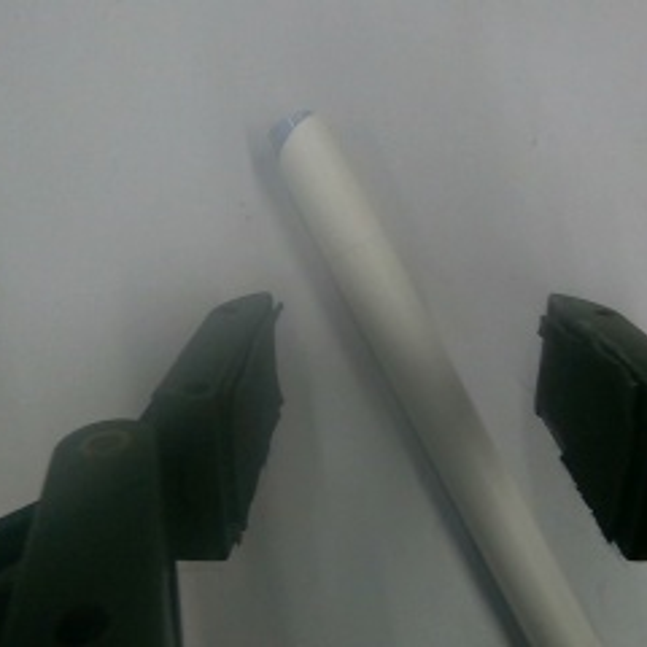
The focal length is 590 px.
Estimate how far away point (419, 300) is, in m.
0.12
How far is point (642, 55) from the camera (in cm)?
14.9
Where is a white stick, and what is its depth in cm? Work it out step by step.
Location: (400, 354)
Opposite edges: (403, 407), (458, 377)
Apparent span = sqrt((458 - 403)**2 + (407 - 377)**2) = 63 px
True span ~ 1.2 cm
Distance from the camera = focal length * true span / apparent span = 590 * 1.2 / 63 = 11.2 cm
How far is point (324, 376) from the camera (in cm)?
12.1
